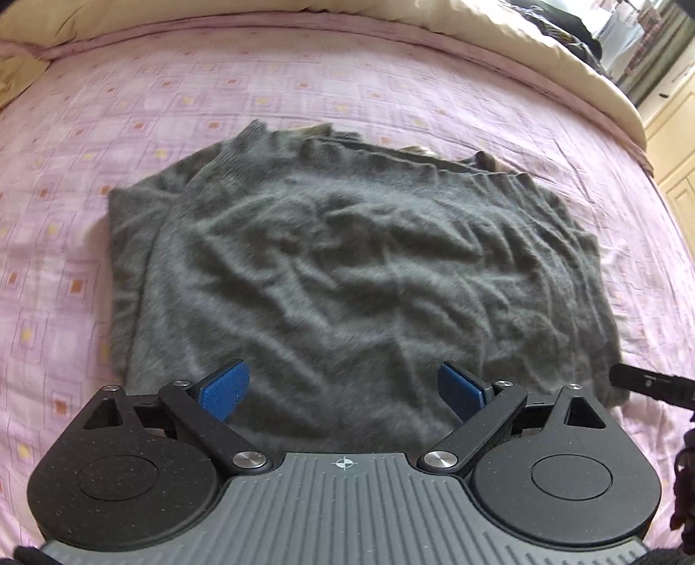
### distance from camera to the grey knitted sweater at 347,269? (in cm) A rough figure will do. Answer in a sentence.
Its depth is about 21 cm.

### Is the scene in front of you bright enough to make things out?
Yes, the scene is well lit and the main items are easy to make out.

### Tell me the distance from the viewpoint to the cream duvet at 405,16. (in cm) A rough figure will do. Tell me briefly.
Around 40 cm.

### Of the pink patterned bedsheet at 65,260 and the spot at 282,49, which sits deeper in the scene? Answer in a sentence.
I'd go with the spot at 282,49.

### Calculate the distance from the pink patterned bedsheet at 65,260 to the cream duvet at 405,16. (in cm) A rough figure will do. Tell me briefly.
Around 59 cm, point to point.

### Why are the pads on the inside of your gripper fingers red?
They aren't red; the pads on my gripper fingers are blue.

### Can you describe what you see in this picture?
A grey fabric garment lies folded on a pink patterned sheet with a cream padded edge behind it, and my black gripper with blue pads is in the foreground.

